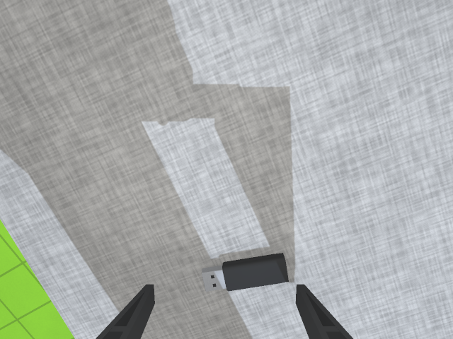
Q: How far do the arm's fingertips sit from the spot at pixel (4,42)? [cm] Digits only.
A: 16.8
Q: Describe the move, relative to the hand, that would put the fingertips at the spot at pixel (118,222). [cm]
A: left: 5.9; up: 3.7; forward: 0.9
Q: Determine the lateral and vertical displacement of the end effector required to align it with the plug in the gripper's frame. [cm]
A: right: 1.2; up: 1.1
Q: lateral delta fingertips to the spot at pixel (59,21)
[cm]
A: left: 7.9
